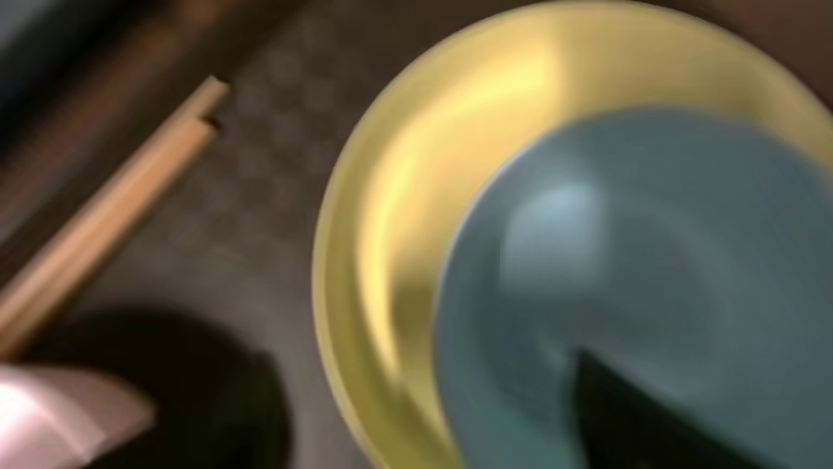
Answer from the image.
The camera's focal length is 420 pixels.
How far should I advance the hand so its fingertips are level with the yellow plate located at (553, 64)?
9.5cm
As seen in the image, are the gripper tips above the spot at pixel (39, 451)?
yes
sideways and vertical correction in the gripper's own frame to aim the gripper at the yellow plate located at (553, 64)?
5.1cm right, 6.3cm up
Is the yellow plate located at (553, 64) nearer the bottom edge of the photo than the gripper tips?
no
